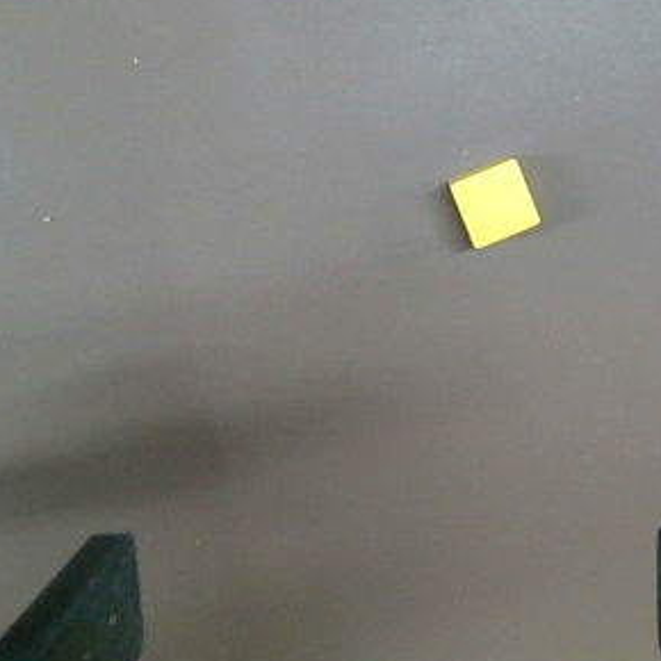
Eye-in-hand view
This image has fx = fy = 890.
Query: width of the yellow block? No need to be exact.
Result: Roughly 5 cm
